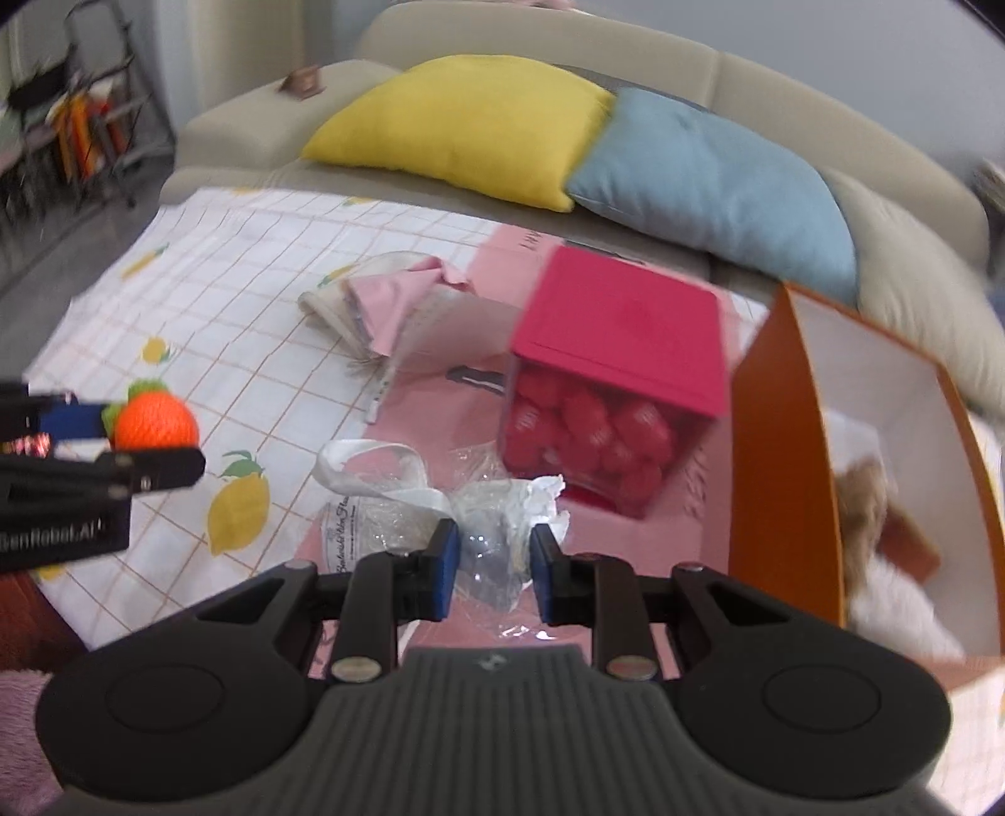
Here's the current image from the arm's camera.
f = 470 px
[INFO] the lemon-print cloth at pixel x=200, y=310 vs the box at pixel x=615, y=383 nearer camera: box
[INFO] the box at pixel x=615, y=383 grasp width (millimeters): 114
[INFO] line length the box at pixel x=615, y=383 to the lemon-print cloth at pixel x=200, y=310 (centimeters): 43.2
